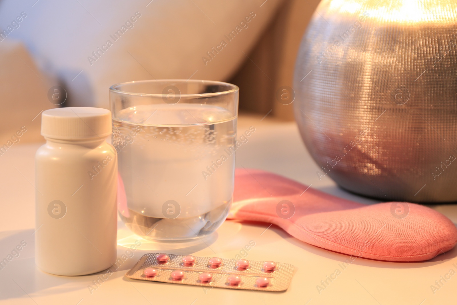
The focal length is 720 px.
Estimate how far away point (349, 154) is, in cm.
53.3
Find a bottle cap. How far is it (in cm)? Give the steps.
Pixel: (76, 123)
Edge pixels: (41, 123), (110, 122)
Size in the image = √((110 - 41)² + (123 - 122)²) = 69 px
Physical size ≈ 3.8 cm
Distance = focal length · physical size / size in the image = 720 · 3.8 / 69 = 39.7 cm
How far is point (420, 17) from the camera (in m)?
0.505
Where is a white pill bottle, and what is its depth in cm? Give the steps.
Pixel: (76, 192)
Edge pixels: (75, 274), (77, 107)
Size in the image = √((77 - 75)² + (274 - 107)²) = 167 px
Physical size ≈ 9.4 cm
Distance = focal length · physical size / size in the image = 720 · 9.4 / 167 = 40.5 cm
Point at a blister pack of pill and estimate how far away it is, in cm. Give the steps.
Pixel: (213, 272)
Edge pixels: (132, 268), (291, 277)
Size in the image = √((291 - 132)² + (277 - 268)²) = 159 px
Physical size ≈ 9.4 cm
Distance = focal length · physical size / size in the image = 720 · 9.4 / 159 = 42.6 cm
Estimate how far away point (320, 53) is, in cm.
53.9
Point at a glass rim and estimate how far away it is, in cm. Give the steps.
Pixel: (176, 80)
Edge pixels: (110, 87), (239, 87)
Size in the image = 239 - 110 = 129 px
Physical size ≈ 8.0 cm
Distance = focal length · physical size / size in the image = 720 · 8.0 / 129 = 44.7 cm
